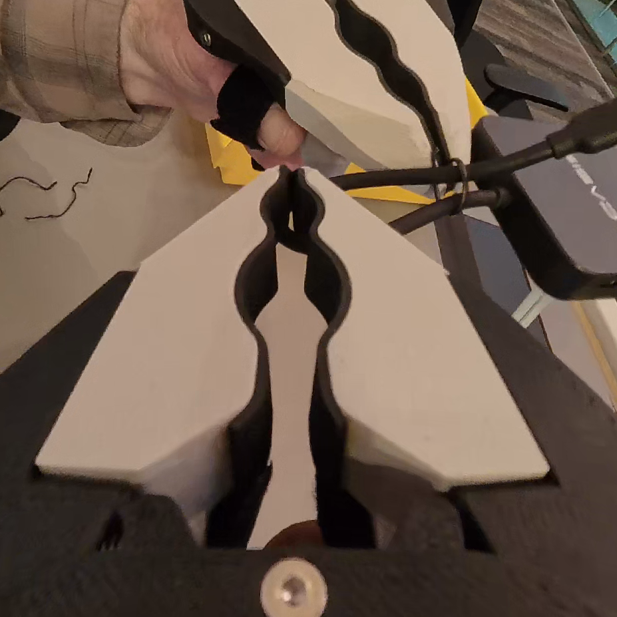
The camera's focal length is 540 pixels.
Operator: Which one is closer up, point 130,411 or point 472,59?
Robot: point 130,411
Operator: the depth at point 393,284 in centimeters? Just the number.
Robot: 9.4
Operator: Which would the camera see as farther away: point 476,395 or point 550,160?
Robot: point 550,160
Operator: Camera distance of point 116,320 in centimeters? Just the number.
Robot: 8.5
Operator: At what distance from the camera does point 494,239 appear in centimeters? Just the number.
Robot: 62.8
